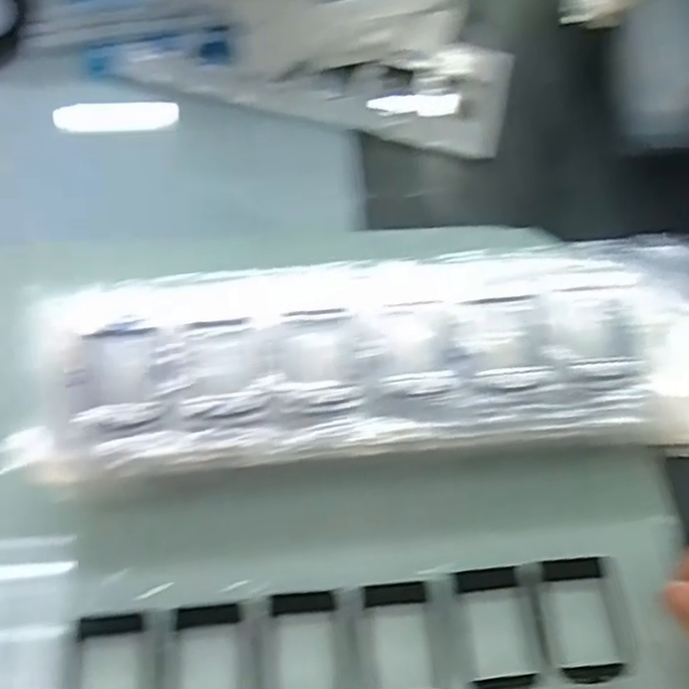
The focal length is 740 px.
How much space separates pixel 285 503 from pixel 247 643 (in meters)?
0.076

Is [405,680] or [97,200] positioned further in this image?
[97,200]

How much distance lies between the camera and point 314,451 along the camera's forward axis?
0.308m

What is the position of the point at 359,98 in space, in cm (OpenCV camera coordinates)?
(0.9, -15.5, 46.4)

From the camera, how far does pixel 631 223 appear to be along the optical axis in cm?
51.4

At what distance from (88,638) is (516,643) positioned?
0.185 meters

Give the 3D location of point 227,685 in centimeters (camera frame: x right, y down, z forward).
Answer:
(-4.9, 14.2, 31.5)

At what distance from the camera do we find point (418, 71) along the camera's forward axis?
1.534 ft

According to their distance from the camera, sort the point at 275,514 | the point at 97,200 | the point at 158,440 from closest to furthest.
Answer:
the point at 158,440, the point at 275,514, the point at 97,200

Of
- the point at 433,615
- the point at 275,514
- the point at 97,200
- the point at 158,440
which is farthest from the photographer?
the point at 97,200

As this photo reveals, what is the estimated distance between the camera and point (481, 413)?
0.313 metres

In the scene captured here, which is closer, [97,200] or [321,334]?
[321,334]

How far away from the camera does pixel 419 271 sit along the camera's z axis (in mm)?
337

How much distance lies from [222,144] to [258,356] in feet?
1.101

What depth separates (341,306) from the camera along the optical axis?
32.9 centimetres

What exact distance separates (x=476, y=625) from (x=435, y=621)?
0.059 ft

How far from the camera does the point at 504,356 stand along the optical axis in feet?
1.064

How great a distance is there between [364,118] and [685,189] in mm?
219

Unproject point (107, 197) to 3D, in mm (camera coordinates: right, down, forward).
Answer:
(-187, -115, 580)

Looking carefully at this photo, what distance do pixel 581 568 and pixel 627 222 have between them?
0.268 m

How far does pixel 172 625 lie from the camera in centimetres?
32.7

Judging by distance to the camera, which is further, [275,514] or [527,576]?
[275,514]

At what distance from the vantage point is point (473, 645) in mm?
327
